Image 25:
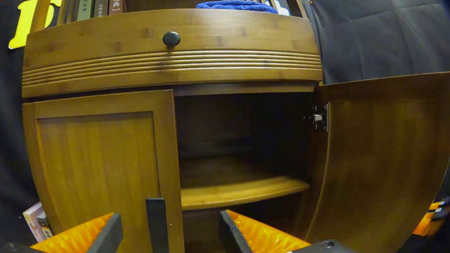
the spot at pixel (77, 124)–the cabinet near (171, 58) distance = 199 millimeters
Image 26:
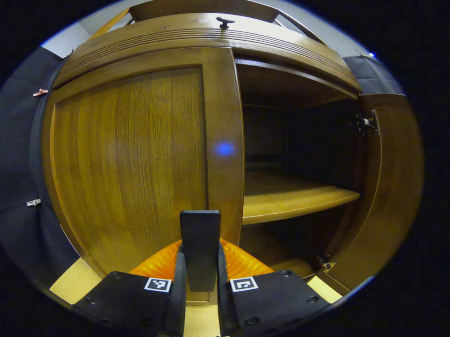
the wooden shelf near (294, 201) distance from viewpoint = 203 millimeters
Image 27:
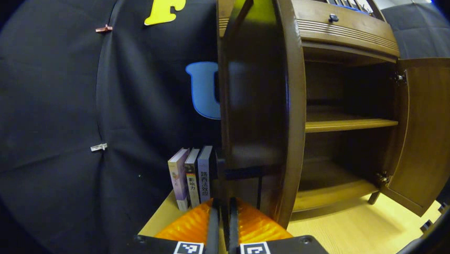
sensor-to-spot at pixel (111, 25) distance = 629 millimeters
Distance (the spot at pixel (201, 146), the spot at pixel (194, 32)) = 665 millimeters
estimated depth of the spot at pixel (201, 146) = 834 millimeters
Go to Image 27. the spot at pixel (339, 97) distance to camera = 642 millimeters
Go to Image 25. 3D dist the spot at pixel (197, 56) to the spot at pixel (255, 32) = 118 millimeters
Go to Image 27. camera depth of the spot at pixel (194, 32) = 704 millimeters
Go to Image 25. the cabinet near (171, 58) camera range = 293 millimeters
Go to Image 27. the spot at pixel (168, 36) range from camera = 704 millimeters
